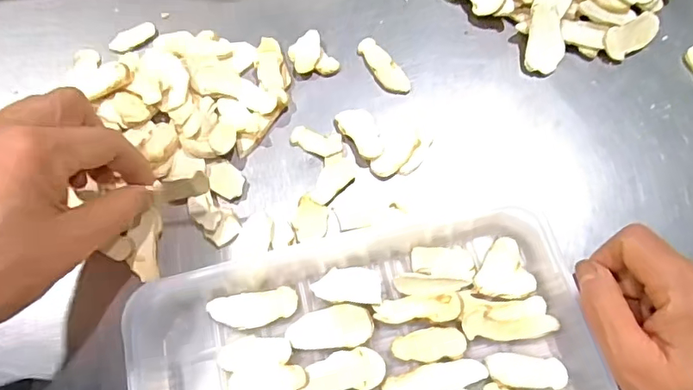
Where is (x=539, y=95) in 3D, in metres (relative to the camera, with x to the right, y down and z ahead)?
(0.129, -0.067, 0.341)

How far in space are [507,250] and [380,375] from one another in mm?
104

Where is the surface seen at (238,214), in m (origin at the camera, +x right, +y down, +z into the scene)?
(-0.065, 0.012, 0.305)

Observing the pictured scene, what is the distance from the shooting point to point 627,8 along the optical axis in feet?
1.170

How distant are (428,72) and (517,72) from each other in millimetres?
61

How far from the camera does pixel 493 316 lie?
10.91 inches

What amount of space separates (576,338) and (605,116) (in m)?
0.151

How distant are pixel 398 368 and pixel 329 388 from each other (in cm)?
3.9

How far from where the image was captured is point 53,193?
8.40 inches

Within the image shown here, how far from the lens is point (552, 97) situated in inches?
13.39

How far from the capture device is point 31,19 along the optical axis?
1.182 feet

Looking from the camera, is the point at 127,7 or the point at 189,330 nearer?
the point at 189,330

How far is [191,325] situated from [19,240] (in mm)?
108

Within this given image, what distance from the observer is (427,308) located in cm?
28.1

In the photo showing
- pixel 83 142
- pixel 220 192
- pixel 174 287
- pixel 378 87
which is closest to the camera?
pixel 83 142

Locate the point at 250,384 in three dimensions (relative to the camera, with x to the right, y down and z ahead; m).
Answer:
(-0.050, 0.098, 0.264)

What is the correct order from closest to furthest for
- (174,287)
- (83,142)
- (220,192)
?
1. (83,142)
2. (174,287)
3. (220,192)

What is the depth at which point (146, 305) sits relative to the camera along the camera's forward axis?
0.265m

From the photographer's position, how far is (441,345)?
0.275 meters

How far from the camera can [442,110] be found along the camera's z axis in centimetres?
33.9

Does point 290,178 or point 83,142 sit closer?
point 83,142

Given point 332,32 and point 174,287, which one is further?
point 332,32

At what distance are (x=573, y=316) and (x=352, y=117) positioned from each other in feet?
0.571
